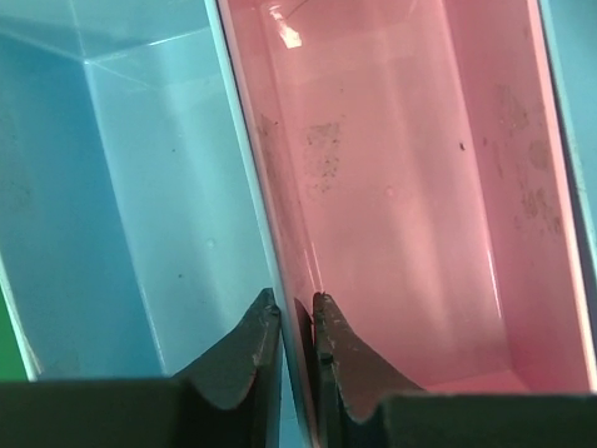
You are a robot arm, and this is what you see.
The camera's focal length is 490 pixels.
The nearer to the camera, of the surface at (x=269, y=8) and the surface at (x=34, y=9), is the surface at (x=34, y=9).
The depth at the surface at (x=215, y=149) is 20.8 centimetres.
The distance between the lens and the surface at (x=299, y=263) is 16.1 centimetres.
The real-world distance between the surface at (x=153, y=282) and the surface at (x=273, y=327) is approximately 12.0 centimetres.
The surface at (x=273, y=327) lies at roughly 10.9 centimetres from the camera.
In this image, the depth of the surface at (x=153, y=282) is roughly 21.4 centimetres.
